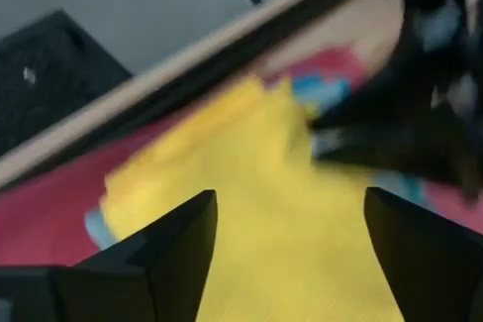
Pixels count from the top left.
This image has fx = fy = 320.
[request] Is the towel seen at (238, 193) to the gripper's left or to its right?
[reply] left
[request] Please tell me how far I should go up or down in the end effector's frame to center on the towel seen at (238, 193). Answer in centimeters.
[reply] 3.4 centimetres down
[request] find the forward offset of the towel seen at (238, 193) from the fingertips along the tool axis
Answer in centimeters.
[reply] 7.0 centimetres
